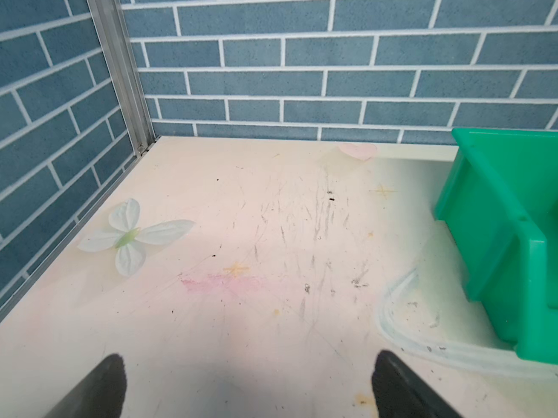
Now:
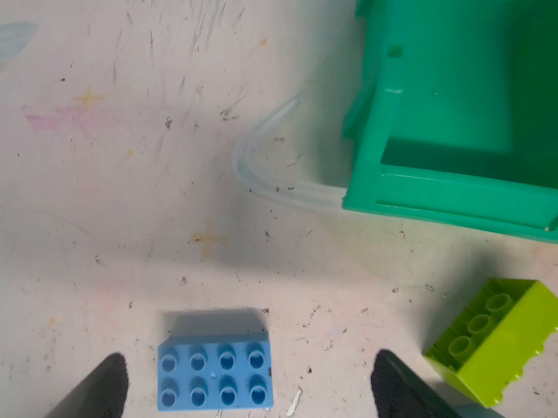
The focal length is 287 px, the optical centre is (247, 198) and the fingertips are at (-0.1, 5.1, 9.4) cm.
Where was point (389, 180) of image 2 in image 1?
out of view
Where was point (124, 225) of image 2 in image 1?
[280, 384]
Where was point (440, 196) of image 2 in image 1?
out of view
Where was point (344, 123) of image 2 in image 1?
[468, 290]
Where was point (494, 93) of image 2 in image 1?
out of view
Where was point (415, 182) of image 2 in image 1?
out of view
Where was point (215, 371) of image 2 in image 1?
out of view
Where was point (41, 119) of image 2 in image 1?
[195, 283]
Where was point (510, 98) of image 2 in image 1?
out of view
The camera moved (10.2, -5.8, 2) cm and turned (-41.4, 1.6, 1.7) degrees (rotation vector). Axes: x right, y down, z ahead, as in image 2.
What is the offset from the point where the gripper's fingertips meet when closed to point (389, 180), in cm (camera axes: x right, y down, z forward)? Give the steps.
Match in image 1: out of view, so can't triangulate
Depth by eye: about 14.9 cm
Right of the camera = (x - centre x) * depth / focal length = (389 - 247) * 14.9 / 287 = 7.4 cm
Down from the camera = (y - centre y) * depth / focal length = (180 - 198) * 14.9 / 287 = -0.9 cm
Offset = (right, down, depth) - fingertips = (7.4, -0.9, 14.9) - (-0.1, 5.1, 9.4) = (7.5, -6.0, 5.5) cm
Is that point where the fingertips would close? no
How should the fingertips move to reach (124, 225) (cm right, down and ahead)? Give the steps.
Match in image 1: (280, 384)
Lens distortion: small
Without the rotation = (280, 384) rotated by (41.4, -1.6, -1.7) degrees = (269, 154)
Disparity in x = 269 - 124 = 145 px
Pixels from centre = 269 - 247 = 22 px
Depth = (focal length * move right - pixels from centre * move ahead) / disparity = (287 * 10.2 - 22 * 2) / 145 = (2927.4 - 44) / 145 = 2883.4 / 145 = 19.9 cm
Right of the camera: about -8.5 cm
Down from the camera: about 1.7 cm
Offset = (right, down, depth) - fingertips = (-8.5, 1.7, 19.9) - (-0.1, 5.1, 9.4) = (-8.4, -3.4, 10.5) cm
Is that point where the fingertips would close? no
